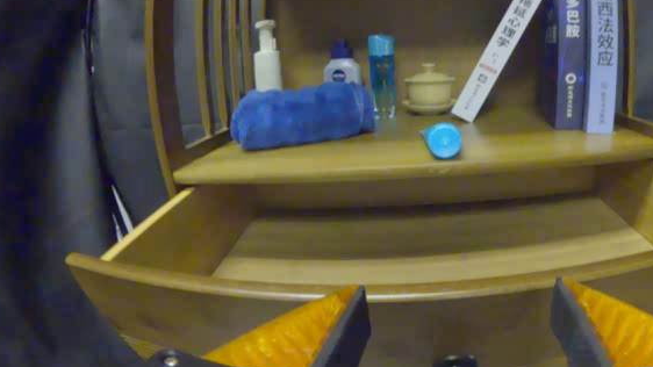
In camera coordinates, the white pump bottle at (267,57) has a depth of 568 mm.
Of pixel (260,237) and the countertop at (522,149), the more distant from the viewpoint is pixel (260,237).
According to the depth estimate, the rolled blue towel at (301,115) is 426 mm from the camera.
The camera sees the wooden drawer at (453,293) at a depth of 166 mm.
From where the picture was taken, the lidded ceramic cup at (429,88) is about 529 mm away.
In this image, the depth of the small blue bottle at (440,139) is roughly 324 mm.
